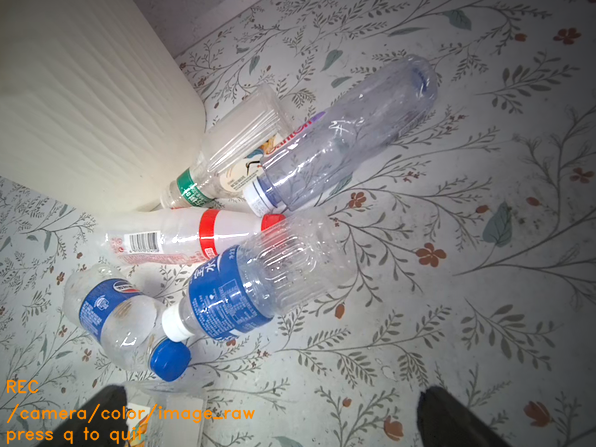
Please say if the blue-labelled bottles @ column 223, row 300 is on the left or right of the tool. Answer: Left
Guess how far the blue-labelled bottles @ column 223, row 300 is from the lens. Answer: 224 mm
